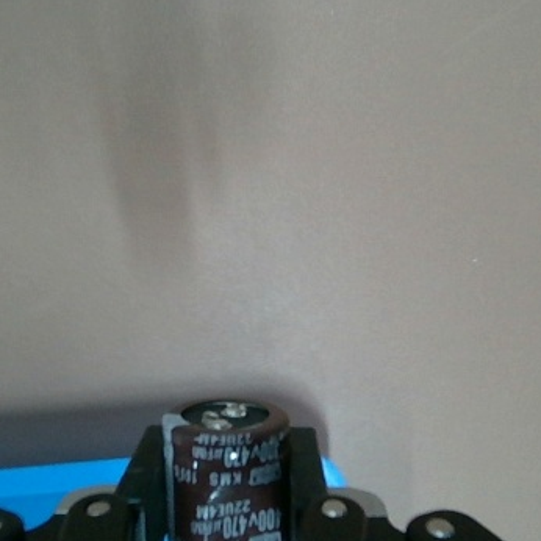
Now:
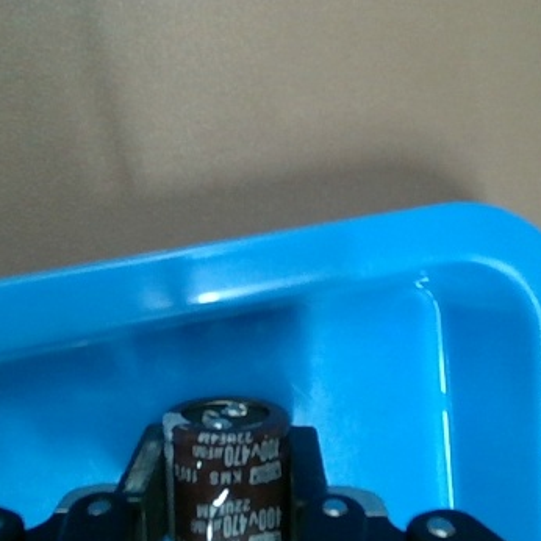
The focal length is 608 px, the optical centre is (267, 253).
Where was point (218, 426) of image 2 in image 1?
moved
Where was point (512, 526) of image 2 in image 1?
out of view
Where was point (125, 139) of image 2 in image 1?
[125, 377]
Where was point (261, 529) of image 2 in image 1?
moved
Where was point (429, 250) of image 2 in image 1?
hidden
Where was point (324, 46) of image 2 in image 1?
[233, 335]
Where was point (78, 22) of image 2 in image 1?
[106, 325]
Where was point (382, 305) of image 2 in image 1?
hidden
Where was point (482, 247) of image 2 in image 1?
hidden
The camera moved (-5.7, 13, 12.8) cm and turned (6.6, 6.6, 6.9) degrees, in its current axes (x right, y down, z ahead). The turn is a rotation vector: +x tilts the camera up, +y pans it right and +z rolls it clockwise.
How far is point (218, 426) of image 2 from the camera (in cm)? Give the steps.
Same point in image 1: it moved, so can't triangulate
Estimated depth ≈ 13.3 cm
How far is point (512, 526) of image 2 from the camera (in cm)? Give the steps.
Same point in image 1: out of view, so can't triangulate
Estimated depth ≈ 17.1 cm
